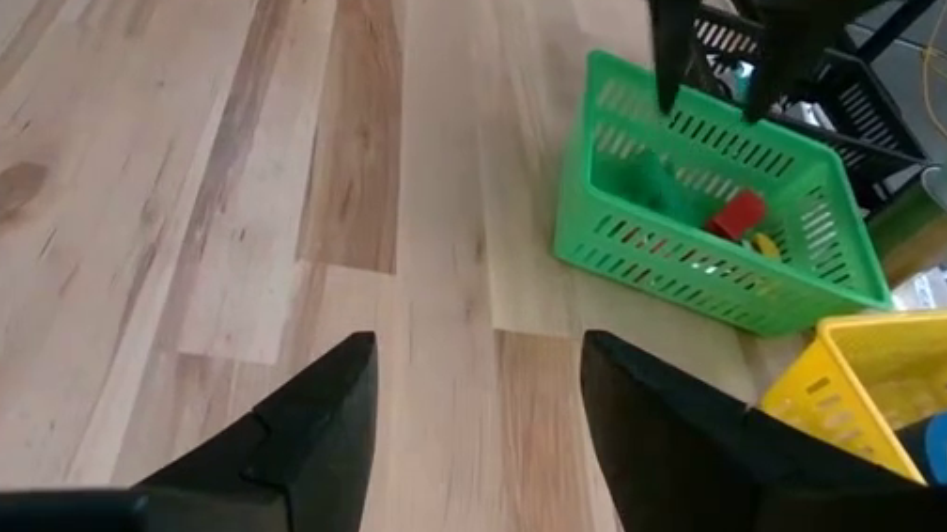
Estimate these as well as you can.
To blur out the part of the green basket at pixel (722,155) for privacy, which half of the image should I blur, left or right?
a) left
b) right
b)

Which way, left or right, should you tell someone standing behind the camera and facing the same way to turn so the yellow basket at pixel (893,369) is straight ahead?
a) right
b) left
a)

